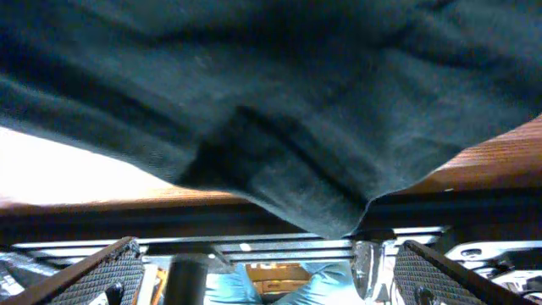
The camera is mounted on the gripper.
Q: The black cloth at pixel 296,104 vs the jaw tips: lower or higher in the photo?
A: higher
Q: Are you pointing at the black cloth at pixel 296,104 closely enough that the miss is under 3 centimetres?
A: no
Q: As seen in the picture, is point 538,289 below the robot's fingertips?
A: yes
